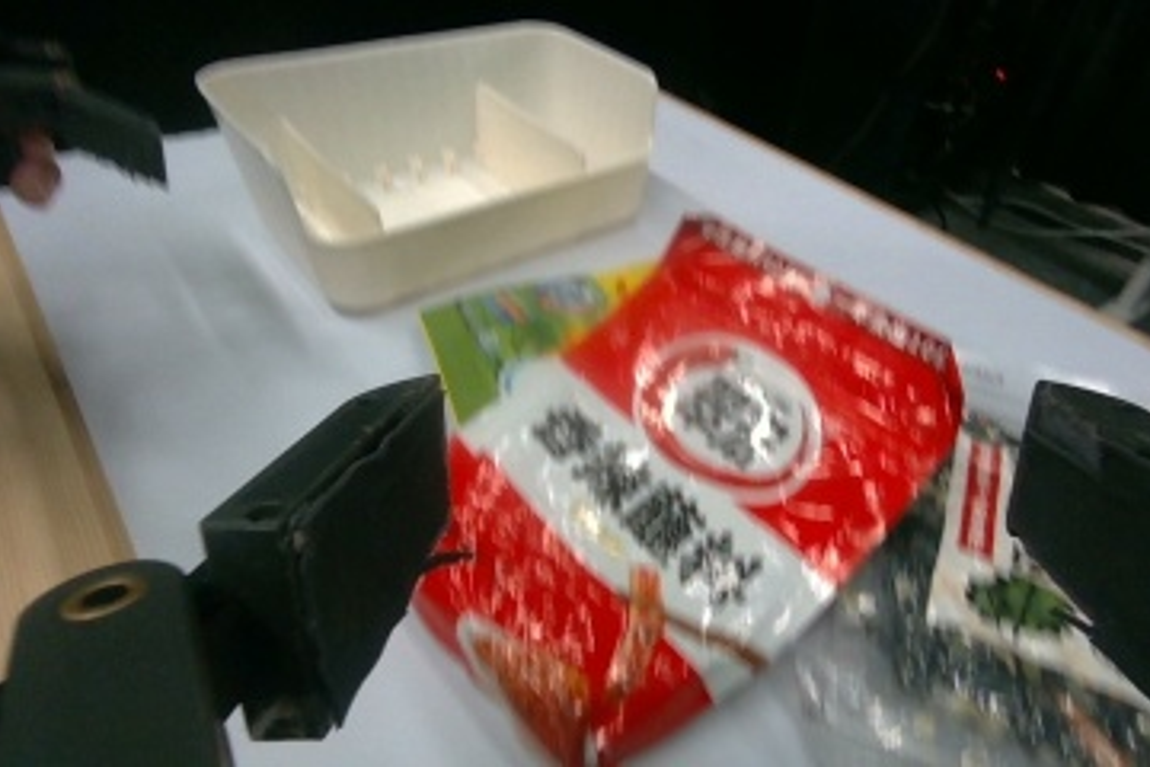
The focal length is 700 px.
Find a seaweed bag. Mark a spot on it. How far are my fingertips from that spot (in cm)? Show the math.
Where the fingertips would meet: at (715, 423), depth ≈ 11.2 cm
Seaweed bag: at (697, 461), depth ≈ 28.2 cm
Ahead = object depth − fingertip depth = 28.2 − 11.2 = 17.0 cm
Right of the fingertips ≈ 0.6 cm
Down from the fingertips ≈ 2.6 cm
Distance = √(ahead² + right² + down²) = √(17.0² + 0.6² + 2.6²) = 17.2 cm
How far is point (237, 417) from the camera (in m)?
0.316
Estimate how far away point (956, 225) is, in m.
1.854
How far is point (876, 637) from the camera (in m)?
0.230
